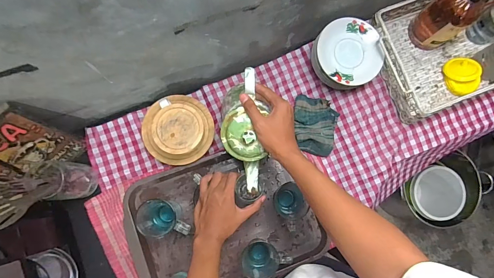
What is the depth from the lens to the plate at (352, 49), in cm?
64.3
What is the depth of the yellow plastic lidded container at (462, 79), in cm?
70.5
